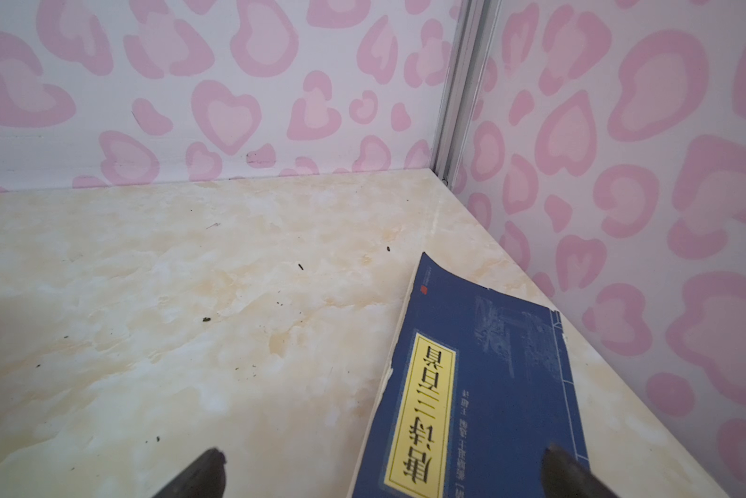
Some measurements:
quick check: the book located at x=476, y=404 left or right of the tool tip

I'm going with right.

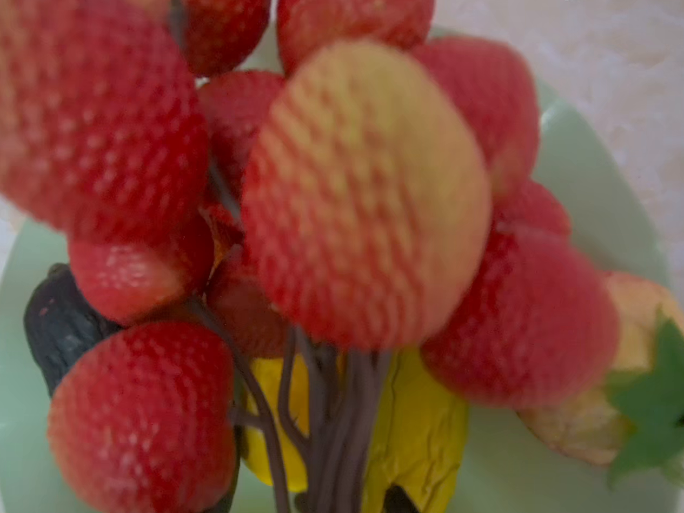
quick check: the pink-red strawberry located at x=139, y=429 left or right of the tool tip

I'm going with left.

